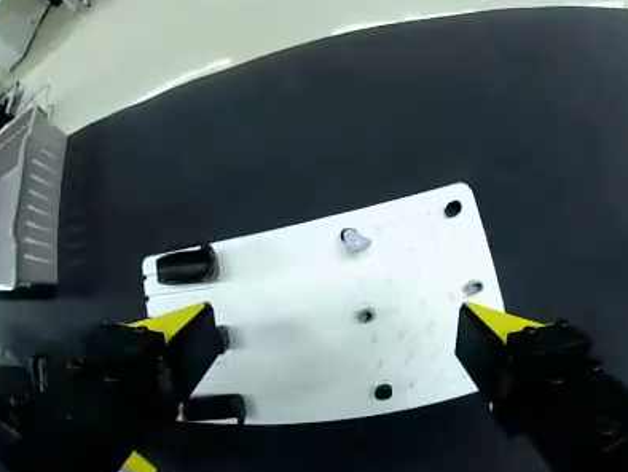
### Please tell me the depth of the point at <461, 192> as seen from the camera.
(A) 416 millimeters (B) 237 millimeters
(B)

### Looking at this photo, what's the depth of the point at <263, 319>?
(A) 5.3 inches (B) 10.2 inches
(B)

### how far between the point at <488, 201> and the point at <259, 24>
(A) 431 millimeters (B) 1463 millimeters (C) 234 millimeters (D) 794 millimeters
(B)

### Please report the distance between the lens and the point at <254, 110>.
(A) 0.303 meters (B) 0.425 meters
(A)

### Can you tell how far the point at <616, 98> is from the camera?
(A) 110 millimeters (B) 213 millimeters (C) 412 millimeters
(B)

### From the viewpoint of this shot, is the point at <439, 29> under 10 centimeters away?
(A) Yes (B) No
(B)

